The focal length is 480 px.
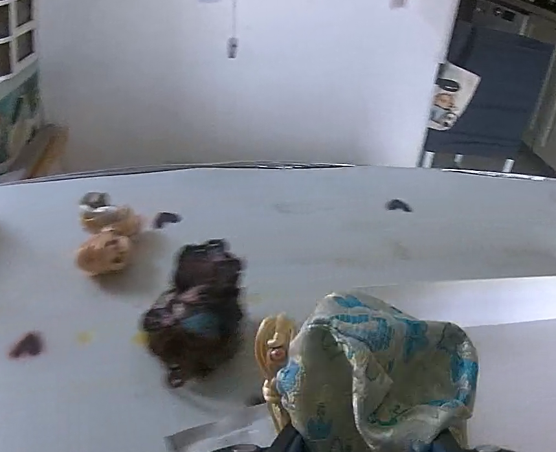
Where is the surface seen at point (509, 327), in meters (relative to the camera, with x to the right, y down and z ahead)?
(0.200, 0.084, 0.379)

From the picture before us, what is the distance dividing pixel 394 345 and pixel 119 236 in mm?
347

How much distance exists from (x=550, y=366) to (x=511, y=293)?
0.07 metres

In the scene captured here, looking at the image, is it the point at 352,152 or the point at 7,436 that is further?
the point at 352,152

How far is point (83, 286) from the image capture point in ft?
1.34

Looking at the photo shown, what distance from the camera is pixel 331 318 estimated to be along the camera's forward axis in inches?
5.28

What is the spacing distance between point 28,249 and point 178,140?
98.2cm

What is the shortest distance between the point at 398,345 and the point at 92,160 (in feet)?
4.63

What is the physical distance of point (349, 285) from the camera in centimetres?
42.1

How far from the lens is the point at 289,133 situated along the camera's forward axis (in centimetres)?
142.0

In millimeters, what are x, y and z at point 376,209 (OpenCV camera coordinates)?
(108, -19, 531)

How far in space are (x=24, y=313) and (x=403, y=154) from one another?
1328 millimetres

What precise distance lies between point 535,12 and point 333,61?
1.80m

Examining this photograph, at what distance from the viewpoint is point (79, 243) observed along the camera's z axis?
461 mm

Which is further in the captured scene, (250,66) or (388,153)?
(388,153)

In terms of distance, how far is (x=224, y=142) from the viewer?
141.3cm

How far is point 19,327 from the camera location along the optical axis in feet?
1.19

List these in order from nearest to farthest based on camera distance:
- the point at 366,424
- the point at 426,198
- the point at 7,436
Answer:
the point at 366,424 → the point at 7,436 → the point at 426,198

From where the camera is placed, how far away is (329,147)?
4.806 ft

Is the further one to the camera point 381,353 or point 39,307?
point 39,307

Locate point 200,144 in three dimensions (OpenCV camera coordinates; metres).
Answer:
(-0.230, -0.244, 1.408)

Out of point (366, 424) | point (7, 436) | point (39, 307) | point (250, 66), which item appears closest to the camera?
point (366, 424)

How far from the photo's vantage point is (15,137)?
1.07 meters
